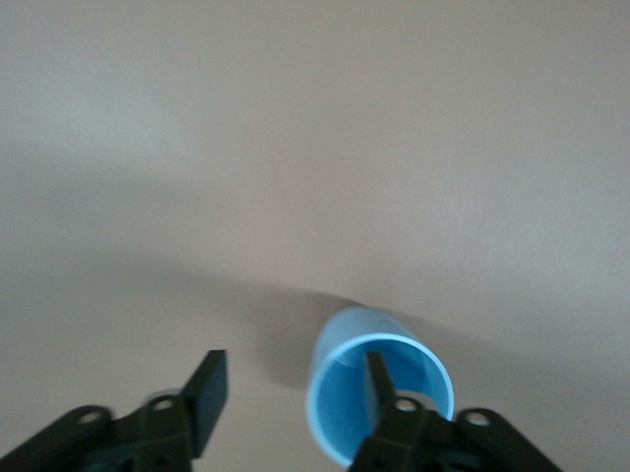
> Would you say the cup at (x=344, y=413) is left or right of the gripper?
right
> Please tell me how far I should go up or down in the end effector's frame to center on the cup at (x=344, y=413). [meters]
0.046 m down
> How far must I push the gripper forward so the fingertips line up with the cup at (x=344, y=413) (meters)?
approx. 0.058 m
